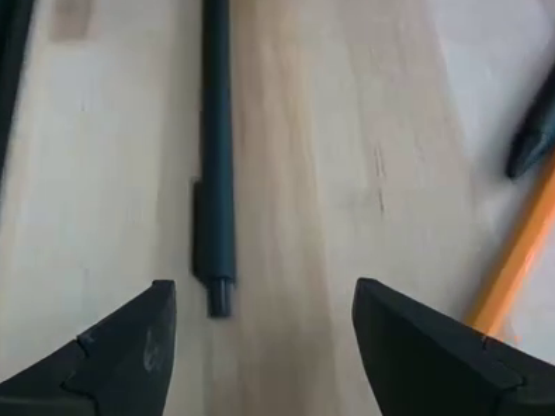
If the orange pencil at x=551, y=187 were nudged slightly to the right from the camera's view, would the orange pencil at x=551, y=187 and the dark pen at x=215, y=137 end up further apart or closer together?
further apart
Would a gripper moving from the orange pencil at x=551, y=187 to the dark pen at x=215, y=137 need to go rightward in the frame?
no
